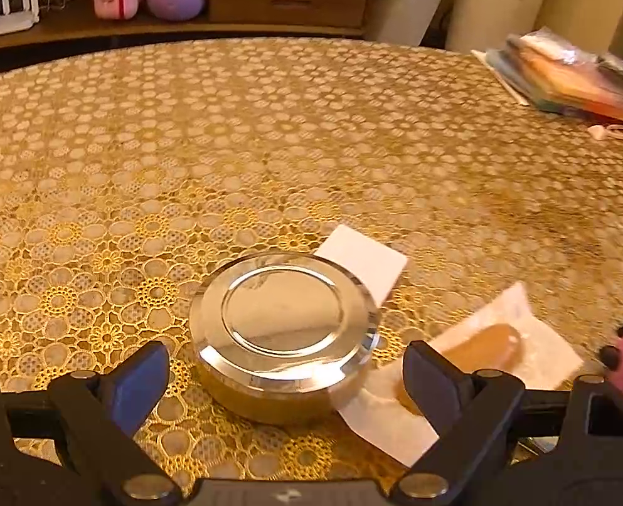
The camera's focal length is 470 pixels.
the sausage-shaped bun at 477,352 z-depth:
0.192 m
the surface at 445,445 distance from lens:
0.071 m
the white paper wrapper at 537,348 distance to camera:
0.207 m
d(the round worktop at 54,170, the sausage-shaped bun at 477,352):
0.260 m
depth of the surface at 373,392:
0.183 m
